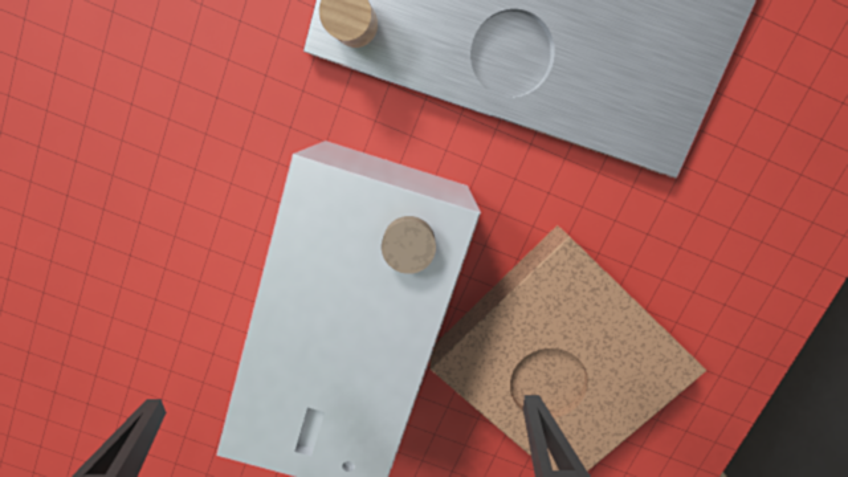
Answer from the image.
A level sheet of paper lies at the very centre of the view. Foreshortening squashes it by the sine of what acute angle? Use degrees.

76

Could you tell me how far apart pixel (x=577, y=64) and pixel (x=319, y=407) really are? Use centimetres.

16.3

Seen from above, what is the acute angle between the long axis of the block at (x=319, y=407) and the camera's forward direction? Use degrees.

17

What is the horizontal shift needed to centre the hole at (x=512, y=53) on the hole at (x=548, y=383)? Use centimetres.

13.9

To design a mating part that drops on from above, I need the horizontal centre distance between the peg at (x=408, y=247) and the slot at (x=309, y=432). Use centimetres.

8.1

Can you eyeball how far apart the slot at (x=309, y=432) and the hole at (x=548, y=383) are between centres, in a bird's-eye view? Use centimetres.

9.6

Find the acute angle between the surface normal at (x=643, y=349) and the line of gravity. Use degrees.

0

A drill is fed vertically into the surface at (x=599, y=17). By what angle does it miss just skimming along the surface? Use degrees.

90

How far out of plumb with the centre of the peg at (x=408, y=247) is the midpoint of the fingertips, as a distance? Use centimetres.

3.0

